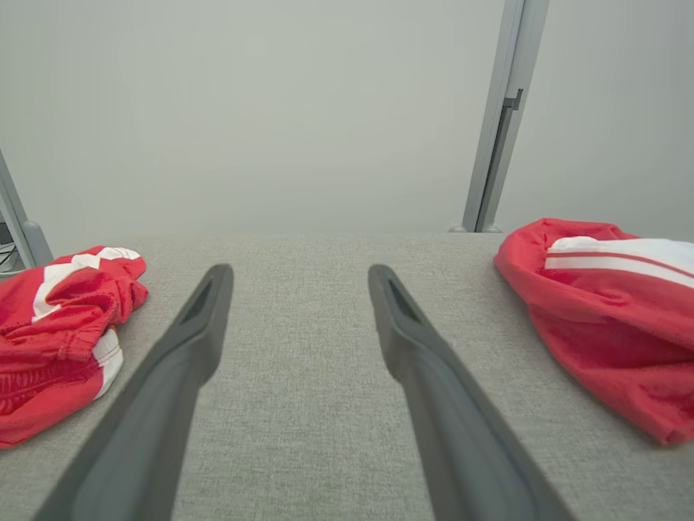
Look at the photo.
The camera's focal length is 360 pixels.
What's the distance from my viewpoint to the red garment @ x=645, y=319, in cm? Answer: 20.6 centimeters.
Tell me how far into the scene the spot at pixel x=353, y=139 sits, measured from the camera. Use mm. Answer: 648 millimeters.
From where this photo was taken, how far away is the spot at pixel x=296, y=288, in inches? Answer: 12.7 inches.
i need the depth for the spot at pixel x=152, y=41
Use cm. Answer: 55.1 centimeters.
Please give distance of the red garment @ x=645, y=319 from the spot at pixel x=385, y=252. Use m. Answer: 0.226 meters.
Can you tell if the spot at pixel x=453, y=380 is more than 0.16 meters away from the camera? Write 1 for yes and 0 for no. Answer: 0
